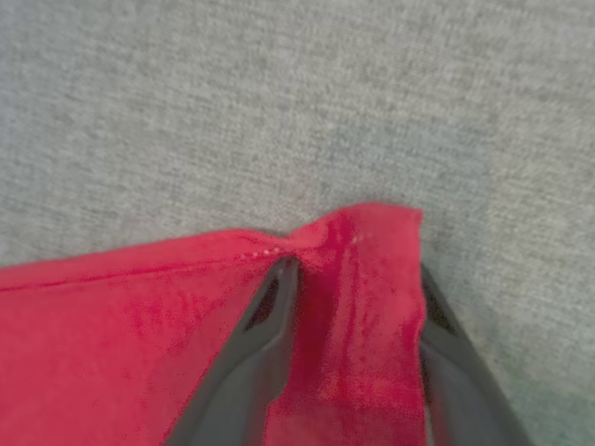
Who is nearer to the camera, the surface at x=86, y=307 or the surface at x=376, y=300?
surface at x=376, y=300

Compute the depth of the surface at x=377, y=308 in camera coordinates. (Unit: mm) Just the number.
90

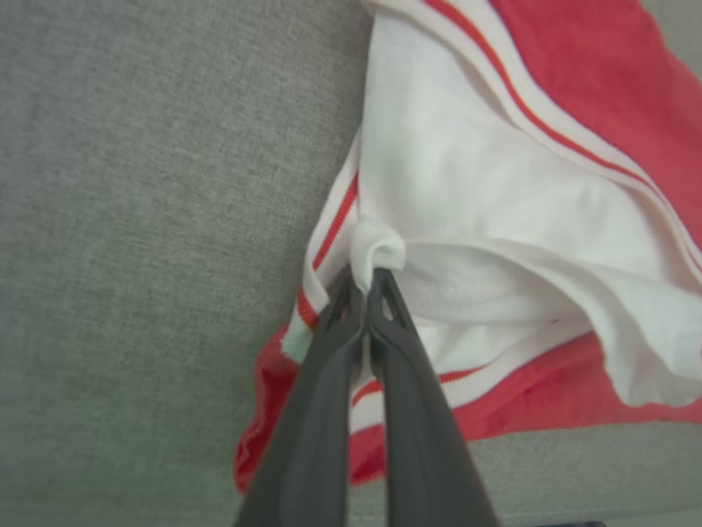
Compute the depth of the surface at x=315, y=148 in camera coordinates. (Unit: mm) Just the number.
107

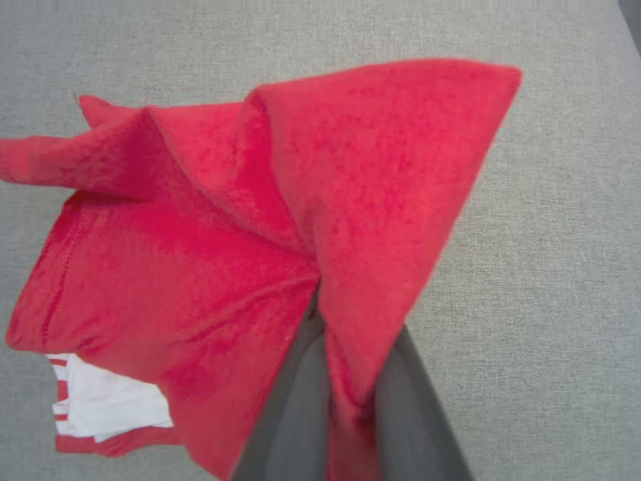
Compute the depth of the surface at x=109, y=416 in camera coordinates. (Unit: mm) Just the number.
158

